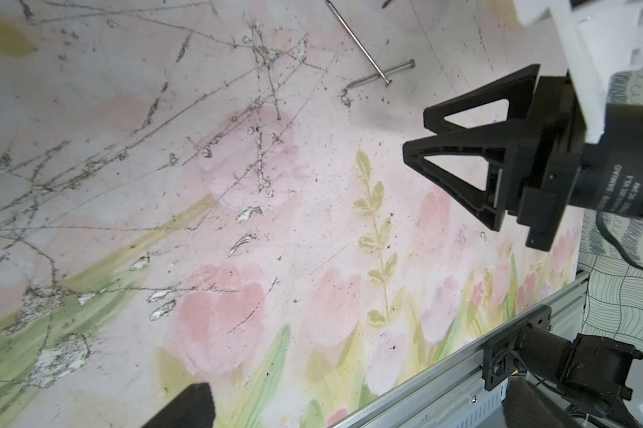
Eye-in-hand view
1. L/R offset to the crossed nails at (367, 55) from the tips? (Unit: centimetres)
0.8 cm right
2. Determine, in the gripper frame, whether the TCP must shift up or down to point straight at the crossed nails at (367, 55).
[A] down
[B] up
[B] up
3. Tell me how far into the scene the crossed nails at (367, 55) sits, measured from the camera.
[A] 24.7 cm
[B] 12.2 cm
[A] 24.7 cm
